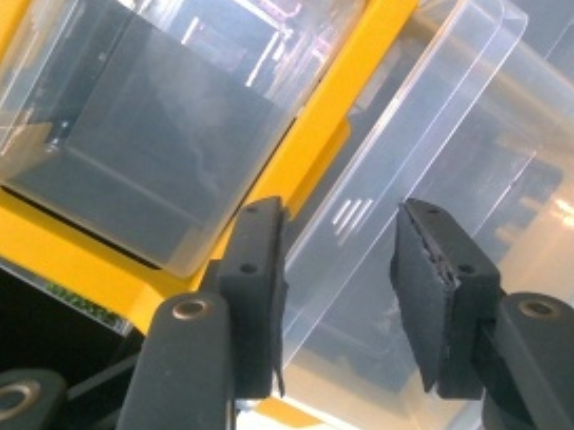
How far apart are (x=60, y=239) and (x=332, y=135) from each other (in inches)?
3.68

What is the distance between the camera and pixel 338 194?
9.1 centimetres

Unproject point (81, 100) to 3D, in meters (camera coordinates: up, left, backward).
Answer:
(0.037, 0.066, -0.148)

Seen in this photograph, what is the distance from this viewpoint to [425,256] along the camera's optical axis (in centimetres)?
8.3

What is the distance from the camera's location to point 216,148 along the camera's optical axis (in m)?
0.15

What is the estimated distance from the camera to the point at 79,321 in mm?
1040

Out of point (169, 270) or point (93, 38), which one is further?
point (169, 270)

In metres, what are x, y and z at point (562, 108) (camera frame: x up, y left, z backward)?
(0.023, -0.059, -0.096)

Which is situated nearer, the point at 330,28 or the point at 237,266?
the point at 237,266

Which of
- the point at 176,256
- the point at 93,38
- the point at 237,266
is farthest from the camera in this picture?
the point at 176,256

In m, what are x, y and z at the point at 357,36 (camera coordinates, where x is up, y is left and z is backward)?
(0.054, -0.022, -0.138)

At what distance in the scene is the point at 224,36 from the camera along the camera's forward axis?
0.14m

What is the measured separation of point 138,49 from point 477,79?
106mm

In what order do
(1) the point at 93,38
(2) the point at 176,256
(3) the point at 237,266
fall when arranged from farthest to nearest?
1. (2) the point at 176,256
2. (1) the point at 93,38
3. (3) the point at 237,266

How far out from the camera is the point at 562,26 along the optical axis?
0.15m

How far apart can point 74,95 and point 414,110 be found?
0.11 meters

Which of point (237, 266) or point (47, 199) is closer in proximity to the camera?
point (237, 266)

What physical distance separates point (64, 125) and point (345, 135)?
9.1cm

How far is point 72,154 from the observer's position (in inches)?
5.96

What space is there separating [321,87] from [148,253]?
0.269ft

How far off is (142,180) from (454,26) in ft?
0.36

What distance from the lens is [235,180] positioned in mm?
157

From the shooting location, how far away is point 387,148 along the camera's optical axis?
0.09 meters
